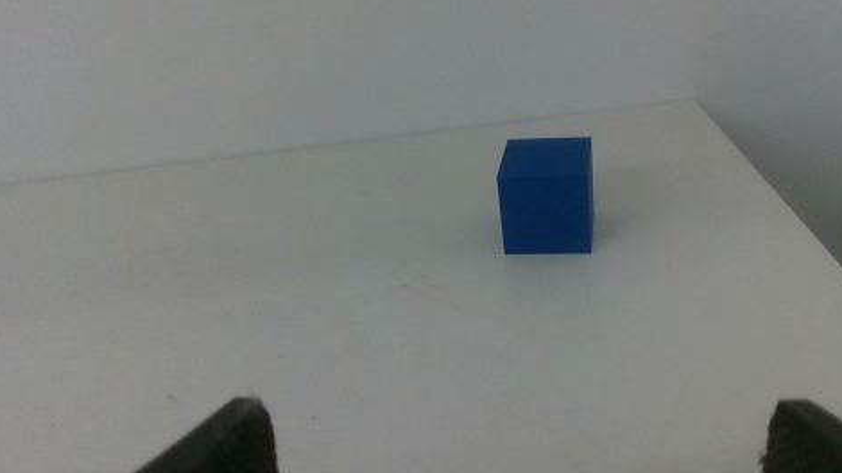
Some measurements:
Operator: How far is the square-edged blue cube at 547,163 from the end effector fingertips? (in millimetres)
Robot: The separation between the fingertips and the square-edged blue cube at 547,163 measures 328mm.
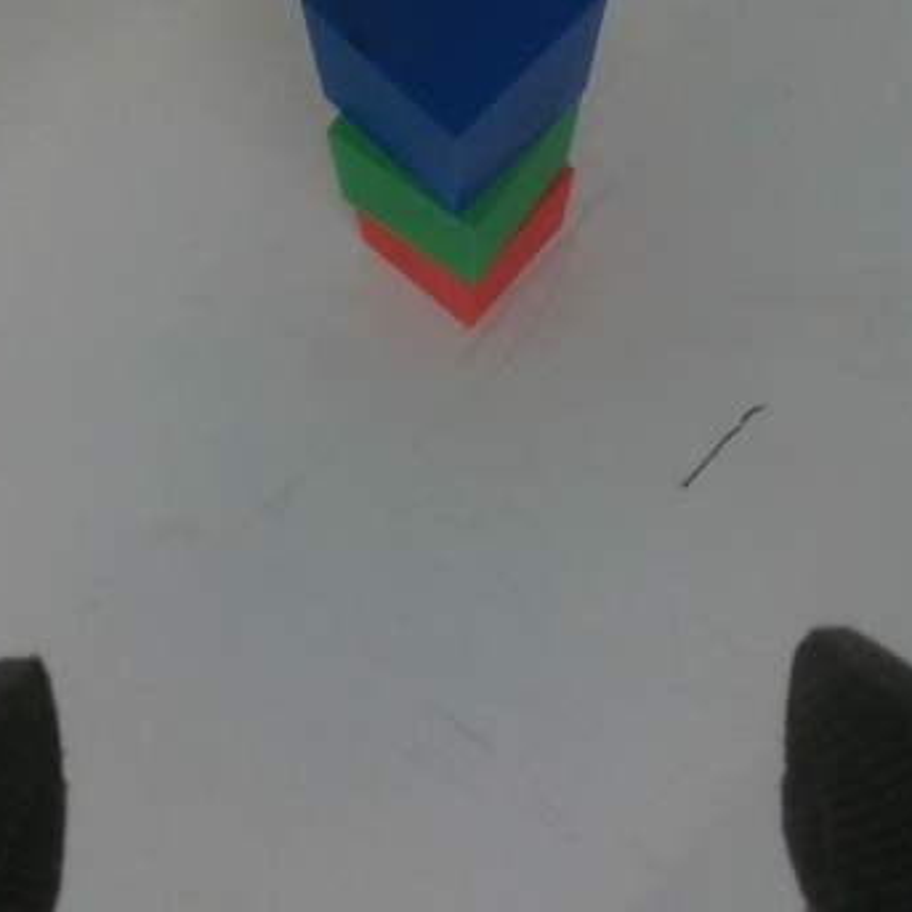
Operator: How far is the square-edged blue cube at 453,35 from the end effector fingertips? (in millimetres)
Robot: The separation between the fingertips and the square-edged blue cube at 453,35 measures 196mm.
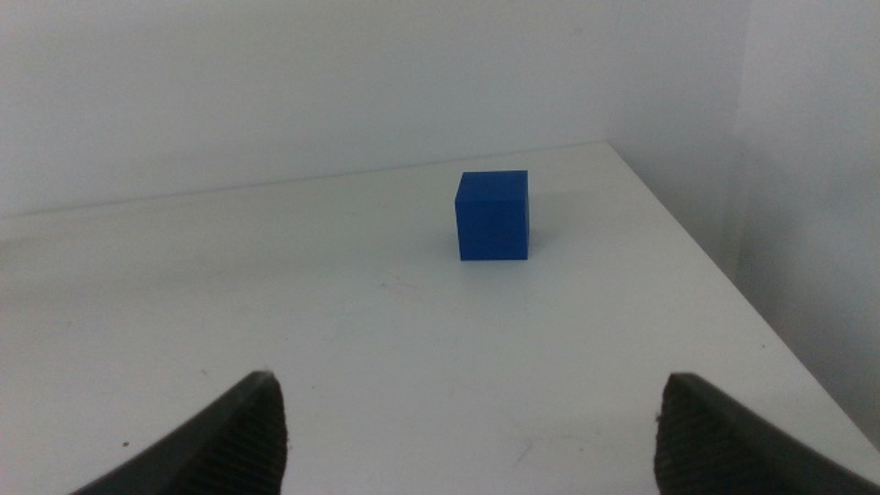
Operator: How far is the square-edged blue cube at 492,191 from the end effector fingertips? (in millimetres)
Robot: The separation between the fingertips and the square-edged blue cube at 492,191 measures 327mm.
